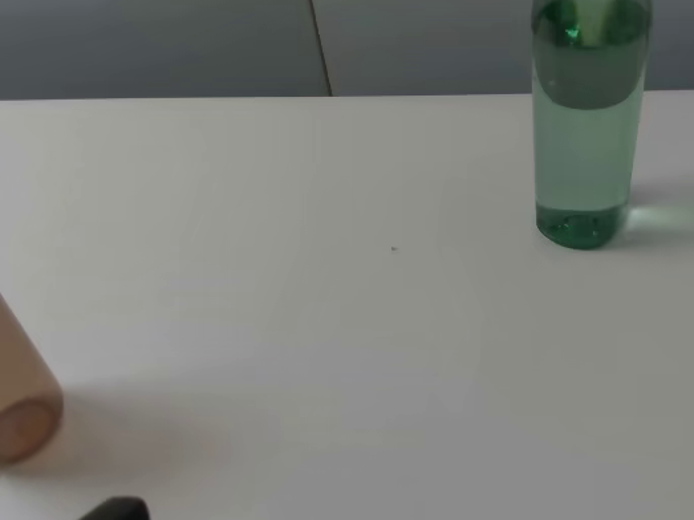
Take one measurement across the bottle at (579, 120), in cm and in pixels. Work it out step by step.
Physical span ≈ 5.7 cm
Edges: (534, 120), (638, 120)
Span in the image = 638 − 534 = 104 px
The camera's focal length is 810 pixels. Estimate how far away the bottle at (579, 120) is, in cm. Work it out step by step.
Depth = focal length × physical span ÷ span in the image = 810 × 5.7 ÷ 104 = 44.4 cm
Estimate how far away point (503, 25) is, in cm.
73.6
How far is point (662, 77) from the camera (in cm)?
74.4
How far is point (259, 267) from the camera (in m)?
0.497
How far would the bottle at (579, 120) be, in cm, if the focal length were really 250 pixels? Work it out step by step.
Depth = focal length × physical span ÷ span in the image = 250 × 5.7 ÷ 104 = 13.7 cm
